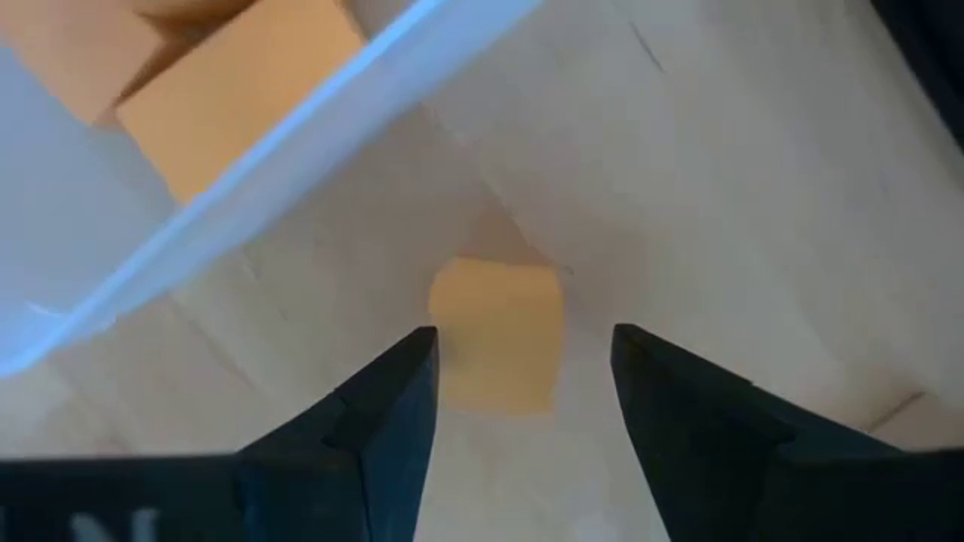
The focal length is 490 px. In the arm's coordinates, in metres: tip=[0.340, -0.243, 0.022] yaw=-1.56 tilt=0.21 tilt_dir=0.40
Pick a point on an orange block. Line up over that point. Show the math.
Orange block: at (496, 333)
Going straight down, the gripper lands at: (529, 335)
Gap right in the picture ≈ -0.008 m
Gap up in the picture ≈ 0.001 m
Picture right, in the arm's axes = (cos(yaw), sin(yaw)) = (cos(-1.56), sin(-1.56)) = (0.011, -1.000)
Picture up, in the arm's axes = (-sin(yaw), cos(yaw)) = (1.000, 0.011)
Move = gap right * picture right + gap up * picture up = -0.008 * (0.011, -1.000) + 0.001 * (1.000, 0.011) = (0.001, 0.008) m
New position = tip + move = (0.340, -0.243) + (0.001, 0.008) = (0.341, -0.235) m
Length of the move = sqrt(0.001^2 + 0.008^2) = 0.008 m
Lined up before the move (within 0.02 m)? 0.008 < 0.02, so yes
